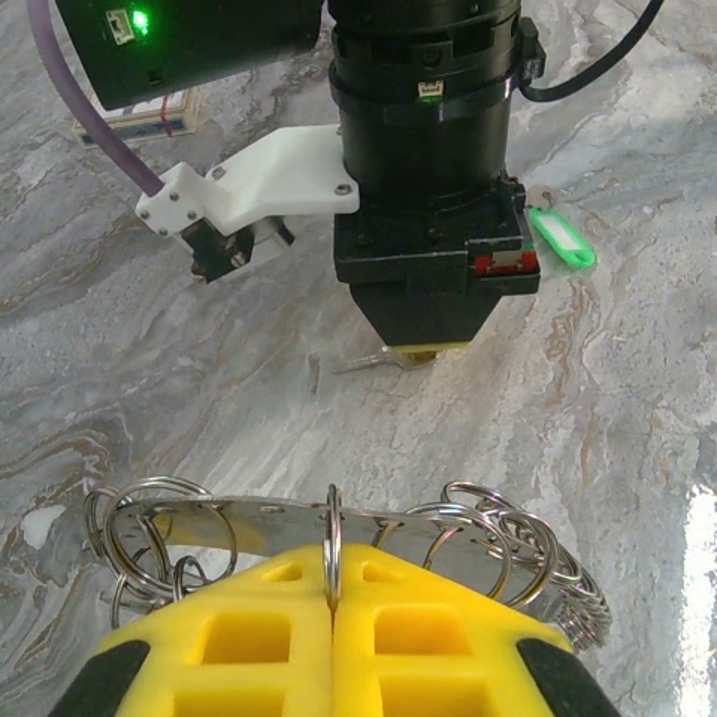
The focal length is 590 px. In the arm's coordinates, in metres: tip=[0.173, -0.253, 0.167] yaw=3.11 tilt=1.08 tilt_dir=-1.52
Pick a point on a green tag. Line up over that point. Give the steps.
Green tag: pixel (568, 242)
Spot straight below the gripper: (395, 692)
Offset right in the image ≈ 0.107 m
Offset up in the image ≈ 0.205 m
Image right, in the arm's axes = (cos(yaw), sin(yaw)) = (cos(3.11), sin(3.11)) = (-1.000, 0.032)
Image up, in the arm's axes = (-sin(yaw), cos(yaw)) = (-0.032, -1.000)
Move = offset right × image right + offset up × image up = 0.107 × (-1.000, 0.032) + 0.205 × (-0.032, -1.000) = (-0.114, -0.202) m
Goal = tip + move = (0.173, -0.253) + (-0.114, -0.202) = (0.059, -0.455) m
Distance to move = √((-0.114)² + (-0.202)²) = 0.232 m
Already lined up (within 0.02 m)? 0.232 ≥ 0.02, so no
